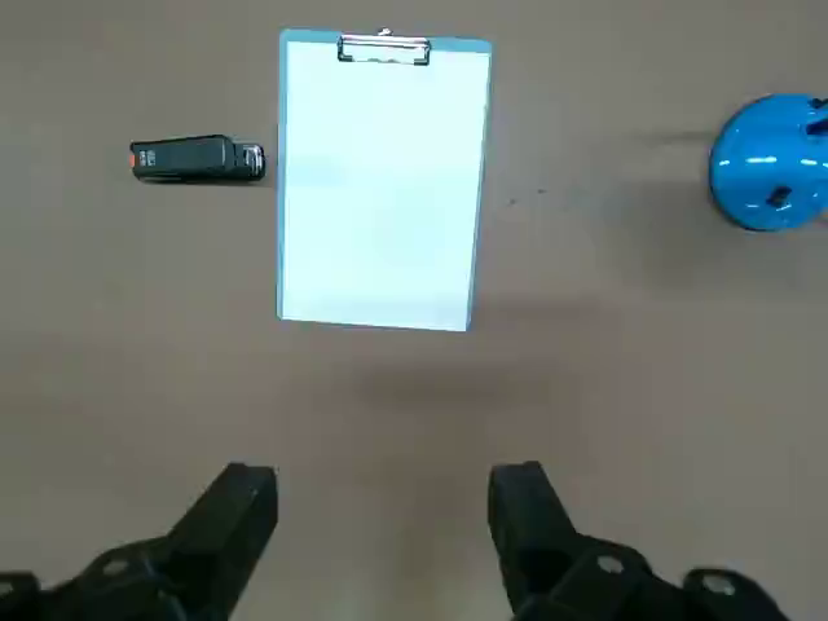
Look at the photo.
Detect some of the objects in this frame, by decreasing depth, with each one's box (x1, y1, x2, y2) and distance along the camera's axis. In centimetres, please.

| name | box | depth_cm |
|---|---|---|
| blue clipboard | [276, 30, 492, 331] | 53.2 |
| blue round device | [710, 94, 828, 230] | 49.3 |

